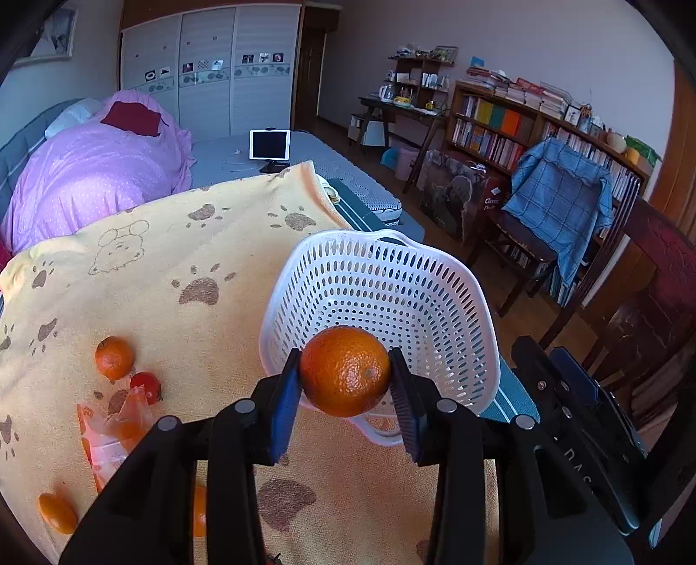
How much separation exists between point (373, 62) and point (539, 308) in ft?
11.552

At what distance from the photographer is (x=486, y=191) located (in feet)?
4.772

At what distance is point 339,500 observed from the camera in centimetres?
14.8

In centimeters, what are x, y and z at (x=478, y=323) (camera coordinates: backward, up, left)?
(-20.2, -3.0, -11.0)

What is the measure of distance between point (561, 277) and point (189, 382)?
159.1 cm

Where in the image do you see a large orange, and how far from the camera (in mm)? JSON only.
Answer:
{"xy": [345, 371], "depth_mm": 97}

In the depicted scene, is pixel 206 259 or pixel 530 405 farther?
pixel 206 259

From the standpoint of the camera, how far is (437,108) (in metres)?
2.087

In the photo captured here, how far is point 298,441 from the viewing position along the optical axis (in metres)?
0.177

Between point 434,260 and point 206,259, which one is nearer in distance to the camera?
point 434,260

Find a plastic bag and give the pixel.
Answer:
[113,430]

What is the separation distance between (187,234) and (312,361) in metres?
0.314

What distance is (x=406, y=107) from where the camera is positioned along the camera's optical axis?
6.593 feet

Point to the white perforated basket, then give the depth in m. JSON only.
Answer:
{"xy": [379, 295], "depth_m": 0.276}

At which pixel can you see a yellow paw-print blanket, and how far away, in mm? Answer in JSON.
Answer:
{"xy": [174, 260], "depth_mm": 277}

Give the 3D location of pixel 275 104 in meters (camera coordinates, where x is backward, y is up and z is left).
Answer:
(-2.881, 2.440, 0.941)

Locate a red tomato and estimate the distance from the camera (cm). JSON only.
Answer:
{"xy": [145, 386], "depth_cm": 15.9}

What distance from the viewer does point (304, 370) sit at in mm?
102

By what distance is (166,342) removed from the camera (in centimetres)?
20.9

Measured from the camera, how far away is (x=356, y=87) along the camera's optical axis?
3170mm

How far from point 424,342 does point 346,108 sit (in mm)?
4386

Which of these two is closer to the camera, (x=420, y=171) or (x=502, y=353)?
(x=502, y=353)
